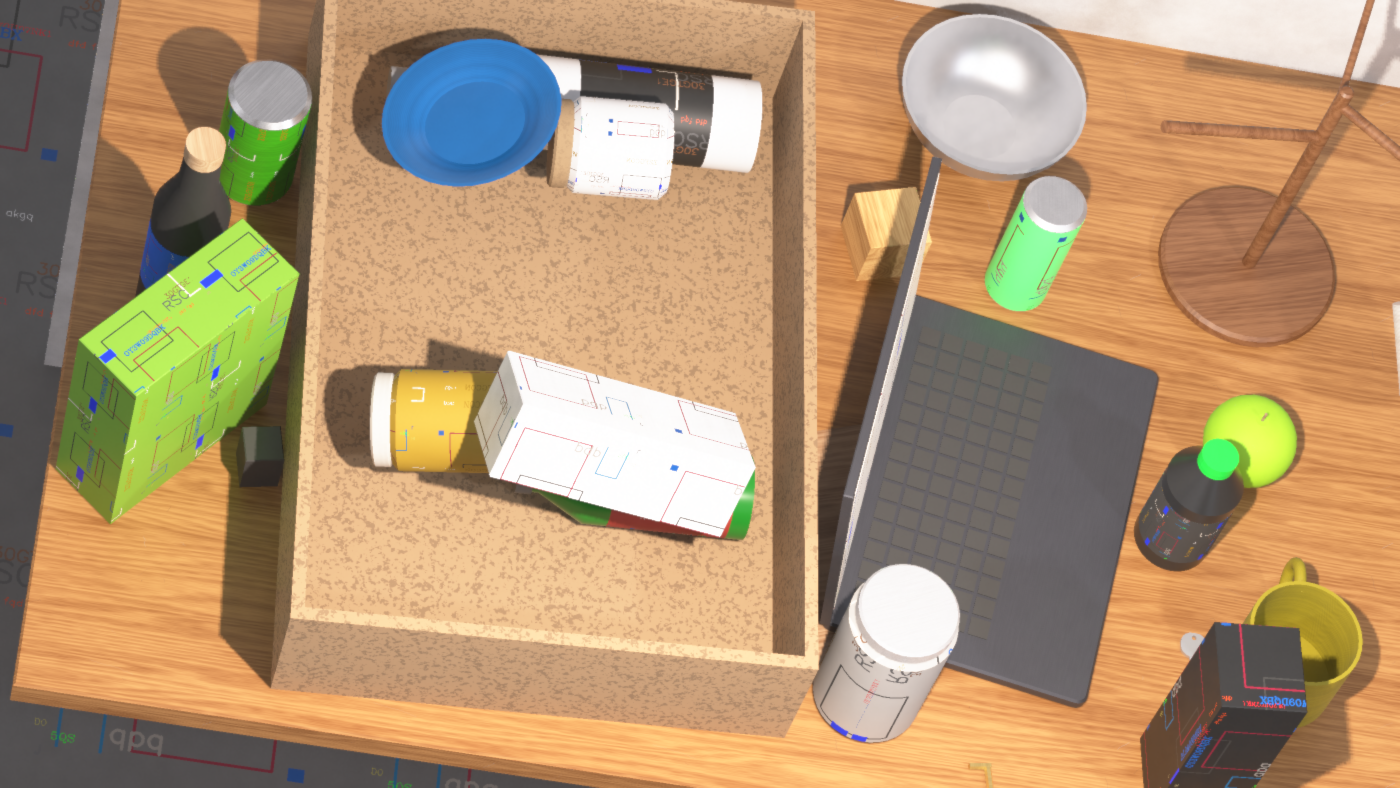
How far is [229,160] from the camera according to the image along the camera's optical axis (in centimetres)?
386.4

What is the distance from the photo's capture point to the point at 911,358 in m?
3.947

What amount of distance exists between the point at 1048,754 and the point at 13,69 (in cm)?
159.4

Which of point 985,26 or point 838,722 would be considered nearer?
point 838,722

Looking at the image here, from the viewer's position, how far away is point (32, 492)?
4.687 metres

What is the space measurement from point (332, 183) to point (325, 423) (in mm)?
223

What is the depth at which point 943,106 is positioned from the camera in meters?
4.087

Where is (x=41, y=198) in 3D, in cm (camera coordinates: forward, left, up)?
(485.0, 65.6, 19.5)

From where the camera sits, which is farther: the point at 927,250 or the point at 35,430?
the point at 35,430

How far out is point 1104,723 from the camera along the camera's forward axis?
3831 mm

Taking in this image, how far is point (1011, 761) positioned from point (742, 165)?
54.7 centimetres

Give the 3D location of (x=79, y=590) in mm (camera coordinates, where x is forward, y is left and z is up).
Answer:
(3710, 473, -150)

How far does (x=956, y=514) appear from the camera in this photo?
12.736ft

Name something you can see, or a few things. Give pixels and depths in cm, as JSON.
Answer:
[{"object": "laptop", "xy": [995, 482], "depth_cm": 390.4}, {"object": "jar", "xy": [612, 148], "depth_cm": 386.5}]

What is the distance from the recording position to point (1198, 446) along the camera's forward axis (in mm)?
3856

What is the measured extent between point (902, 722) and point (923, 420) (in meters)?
0.285

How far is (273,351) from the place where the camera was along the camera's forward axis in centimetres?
373.8
